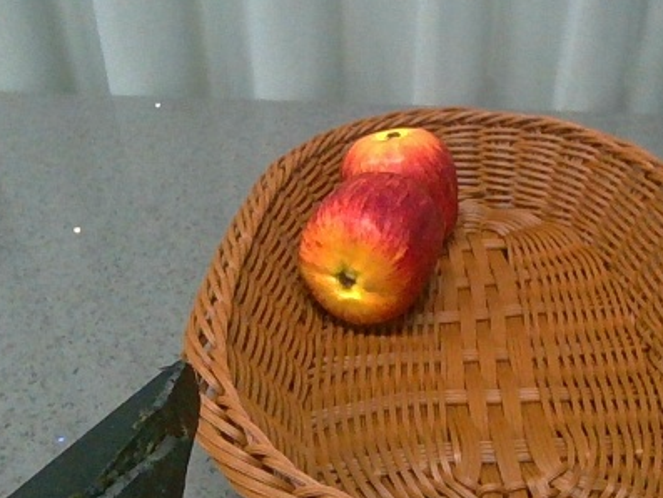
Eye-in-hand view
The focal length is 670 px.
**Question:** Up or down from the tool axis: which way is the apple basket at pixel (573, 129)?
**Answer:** down

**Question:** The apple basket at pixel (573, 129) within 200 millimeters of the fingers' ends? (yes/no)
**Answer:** no

